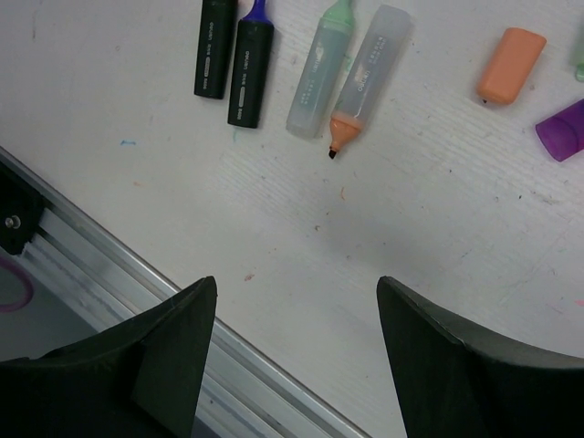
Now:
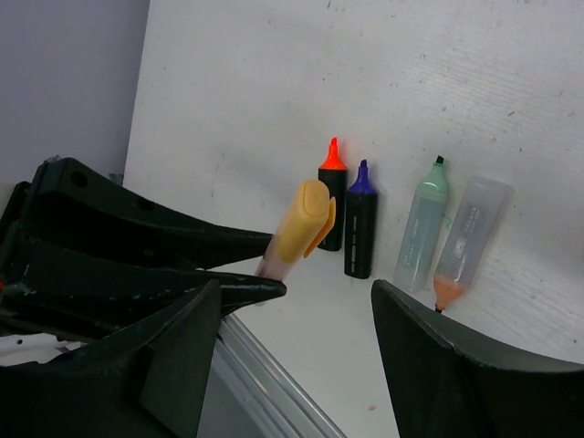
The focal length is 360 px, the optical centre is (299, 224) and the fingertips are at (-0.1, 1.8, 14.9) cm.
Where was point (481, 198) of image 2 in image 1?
[387, 28]
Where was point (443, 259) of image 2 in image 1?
[344, 95]
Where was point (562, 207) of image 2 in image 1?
[454, 44]
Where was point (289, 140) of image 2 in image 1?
out of view
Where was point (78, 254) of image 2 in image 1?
out of view
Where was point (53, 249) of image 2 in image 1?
out of view
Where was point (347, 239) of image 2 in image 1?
[234, 81]
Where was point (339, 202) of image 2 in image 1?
[227, 37]
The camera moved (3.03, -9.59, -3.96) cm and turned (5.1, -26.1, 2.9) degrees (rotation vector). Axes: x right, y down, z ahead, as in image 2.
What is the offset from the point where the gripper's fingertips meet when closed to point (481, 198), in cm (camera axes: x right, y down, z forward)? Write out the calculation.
Match in image 1: (387, 28)
Lens distortion: small
Without the rotation = (387, 28) rotated by (-5.1, 26.1, -2.9) degrees = (575, 17)
Parallax in y = 17 − 198 = -181 px
Pixels from centre = 17 − 224 = -207 px
Depth = (focal length × move down − pixels from centre × move ahead) / parallax = (360 × (-9.59) − (-207) × (-3.96)) / (-181) = (-3452.4 − 819.72) / (-181) = -4272.12 / (-181) = 23.6 cm
Right of the camera = (x − centre x) × depth / focal length = (481 − 299) × 23.6 / 360 = 11.9 cm
Down from the camera = (y − centre y) × depth / focal length = (198 − 224) × 23.6 / 360 = -1.7 cm
Offset = (right, down, depth) − fingertips = (11.9, -1.7, 23.6) − (-0.1, 1.8, 14.9) = (12.0, -3.5, 8.7) cm
Is that point where the fingertips would close? no
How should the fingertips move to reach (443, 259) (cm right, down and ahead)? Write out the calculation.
Match in image 1: (344, 95)
Lens distortion: small
Without the rotation = (344, 95) rotated by (-5.1, 26.1, -2.9) degrees = (523, 104)
Parallax in y = 104 − 259 = -155 px
Pixels from centre = 104 − 224 = -120 px
Depth = (focal length × move down − pixels from centre × move ahead) / parallax = (360 × (-9.59) − (-120) × (-3.96)) / (-155) = (-3452.4 − 475.2) / (-155) = -3927.6 / (-155) = 25.3 cm
Right of the camera = (x − centre x) × depth / focal length = (443 − 299) × 25.3 / 360 = 10.1 cm
Down from the camera = (y − centre y) × depth / focal length = (259 − 224) × 25.3 / 360 = 2.5 cm
Offset = (right, down, depth) − fingertips = (10.1, 2.5, 25.3) − (-0.1, 1.8, 14.9) = (10.2, 0.7, 10.4) cm
Is that point where the fingertips would close? no
